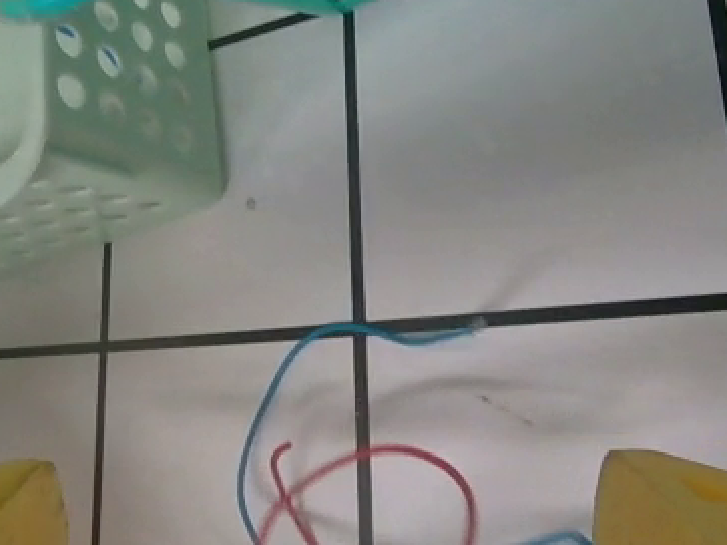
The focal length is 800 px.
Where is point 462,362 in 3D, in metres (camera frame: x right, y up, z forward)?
(0.025, -0.023, 0.208)

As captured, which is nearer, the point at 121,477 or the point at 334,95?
the point at 334,95

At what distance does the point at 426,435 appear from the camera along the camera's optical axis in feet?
0.690

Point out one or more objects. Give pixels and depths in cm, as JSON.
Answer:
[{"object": "pale green basket", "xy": [133, 147], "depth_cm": 21.0}]

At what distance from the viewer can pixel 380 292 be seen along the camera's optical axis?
0.222 metres

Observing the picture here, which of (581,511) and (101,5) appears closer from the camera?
(581,511)

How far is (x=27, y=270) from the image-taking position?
28.9cm

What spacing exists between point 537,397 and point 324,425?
0.199 ft

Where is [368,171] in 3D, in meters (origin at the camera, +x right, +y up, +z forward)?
(0.001, 0.029, 0.229)

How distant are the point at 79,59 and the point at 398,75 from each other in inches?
3.51

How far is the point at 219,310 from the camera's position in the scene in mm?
248

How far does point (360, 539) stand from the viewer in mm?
216

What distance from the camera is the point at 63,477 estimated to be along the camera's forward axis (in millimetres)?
271

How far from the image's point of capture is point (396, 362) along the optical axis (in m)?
0.217

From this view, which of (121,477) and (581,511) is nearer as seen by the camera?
(581,511)

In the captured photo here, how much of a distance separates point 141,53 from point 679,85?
145 mm

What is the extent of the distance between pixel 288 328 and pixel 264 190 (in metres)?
0.044

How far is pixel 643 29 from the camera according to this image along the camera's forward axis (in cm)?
19.6
